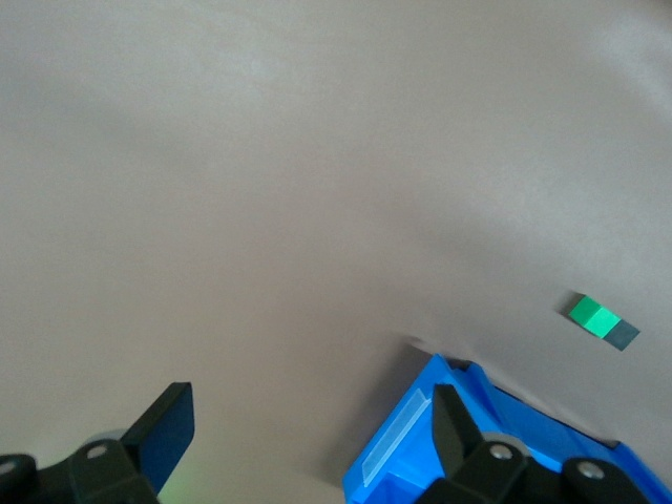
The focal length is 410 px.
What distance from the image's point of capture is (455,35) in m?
0.443

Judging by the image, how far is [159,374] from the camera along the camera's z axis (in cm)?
58.2

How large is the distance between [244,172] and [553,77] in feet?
1.221

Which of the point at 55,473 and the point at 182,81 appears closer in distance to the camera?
the point at 55,473

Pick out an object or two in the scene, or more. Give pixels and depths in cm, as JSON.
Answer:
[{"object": "big blue plastic bin", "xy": [502, 413], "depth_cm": 46.7}]

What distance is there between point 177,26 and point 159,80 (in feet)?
0.204

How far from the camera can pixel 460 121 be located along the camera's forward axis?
469mm

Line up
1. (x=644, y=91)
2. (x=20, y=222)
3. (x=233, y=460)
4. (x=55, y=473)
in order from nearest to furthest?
(x=55, y=473) → (x=644, y=91) → (x=20, y=222) → (x=233, y=460)

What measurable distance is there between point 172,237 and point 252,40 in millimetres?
257

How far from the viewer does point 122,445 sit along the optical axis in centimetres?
11.0

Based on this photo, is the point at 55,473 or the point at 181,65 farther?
the point at 181,65

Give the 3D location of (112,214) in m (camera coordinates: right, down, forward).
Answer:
(-0.288, -0.053, 0.516)

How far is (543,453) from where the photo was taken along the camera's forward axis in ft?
1.416

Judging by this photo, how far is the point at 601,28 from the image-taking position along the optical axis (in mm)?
436

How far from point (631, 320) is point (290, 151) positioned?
0.494 metres

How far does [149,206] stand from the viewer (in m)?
0.511

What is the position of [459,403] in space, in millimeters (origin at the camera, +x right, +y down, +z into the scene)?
(39, 48, 132)

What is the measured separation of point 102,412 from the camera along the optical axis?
604mm
